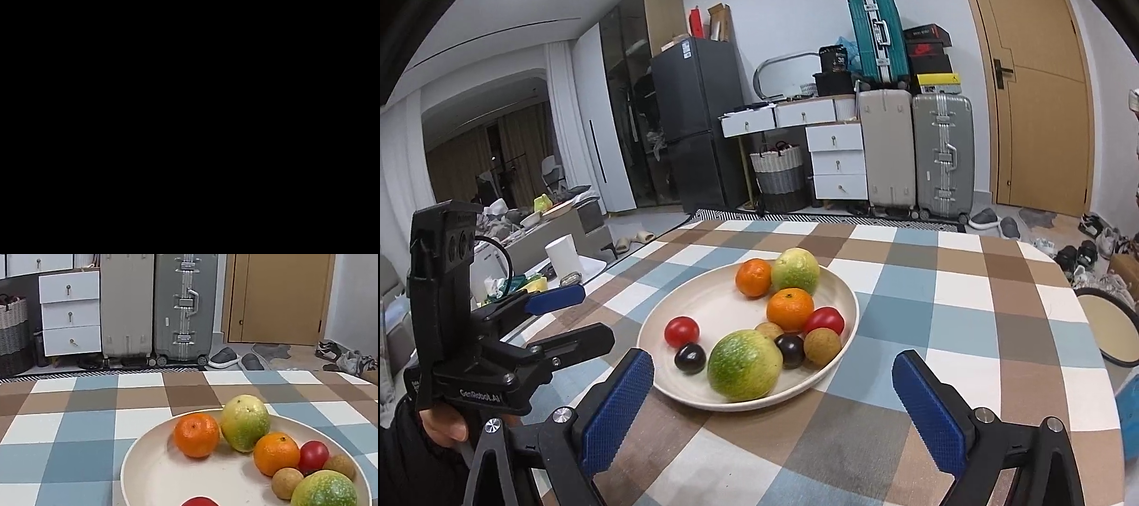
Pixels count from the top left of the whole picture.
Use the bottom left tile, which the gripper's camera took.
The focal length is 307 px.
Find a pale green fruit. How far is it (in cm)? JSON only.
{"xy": [245, 422], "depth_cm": 27.1}
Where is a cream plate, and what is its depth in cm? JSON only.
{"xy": [152, 479], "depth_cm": 24.6}
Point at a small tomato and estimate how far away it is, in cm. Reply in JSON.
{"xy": [313, 455], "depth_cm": 25.5}
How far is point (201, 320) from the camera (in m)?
1.684
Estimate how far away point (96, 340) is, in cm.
163.6
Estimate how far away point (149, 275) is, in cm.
151.4
